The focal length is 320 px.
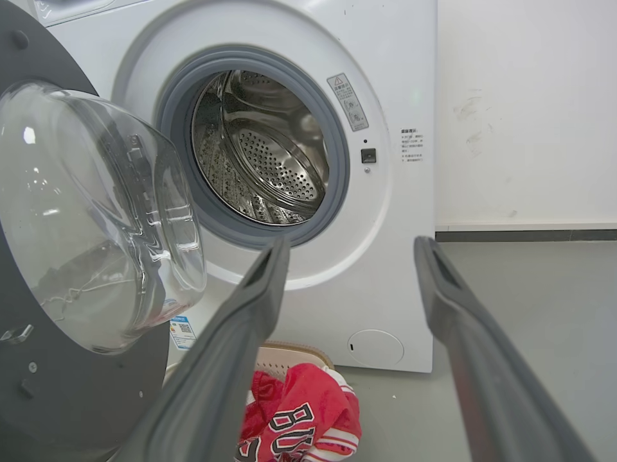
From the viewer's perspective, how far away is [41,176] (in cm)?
28.0

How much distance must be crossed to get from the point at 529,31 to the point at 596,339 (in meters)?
0.790

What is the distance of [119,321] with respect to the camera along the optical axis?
0.327m

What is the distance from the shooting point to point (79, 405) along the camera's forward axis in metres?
0.265

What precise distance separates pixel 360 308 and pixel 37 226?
0.467 meters

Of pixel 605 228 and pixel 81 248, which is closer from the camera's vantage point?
pixel 81 248

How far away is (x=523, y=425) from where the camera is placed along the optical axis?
50 millimetres

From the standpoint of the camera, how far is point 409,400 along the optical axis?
0.609m

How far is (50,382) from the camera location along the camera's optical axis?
245 mm

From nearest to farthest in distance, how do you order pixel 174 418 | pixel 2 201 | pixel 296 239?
pixel 174 418, pixel 2 201, pixel 296 239

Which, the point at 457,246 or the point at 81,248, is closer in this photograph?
the point at 81,248

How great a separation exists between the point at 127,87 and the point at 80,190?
31.7 cm

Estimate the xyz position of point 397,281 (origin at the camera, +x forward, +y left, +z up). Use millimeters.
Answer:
(532, -153, -87)

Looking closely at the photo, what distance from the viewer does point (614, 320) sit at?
0.656 meters

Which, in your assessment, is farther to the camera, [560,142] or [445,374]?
[560,142]

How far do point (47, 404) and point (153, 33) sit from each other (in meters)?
0.479

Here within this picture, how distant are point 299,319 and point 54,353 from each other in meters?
0.430

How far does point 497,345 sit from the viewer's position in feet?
0.207

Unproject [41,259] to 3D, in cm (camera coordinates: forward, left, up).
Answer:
(26.8, 21.0, -2.3)

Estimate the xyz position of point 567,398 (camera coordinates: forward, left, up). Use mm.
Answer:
(533, -489, -320)

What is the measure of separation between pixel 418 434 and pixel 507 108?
875 millimetres

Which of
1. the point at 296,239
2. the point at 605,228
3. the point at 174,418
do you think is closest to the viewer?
the point at 174,418

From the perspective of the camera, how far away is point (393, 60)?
0.381 metres
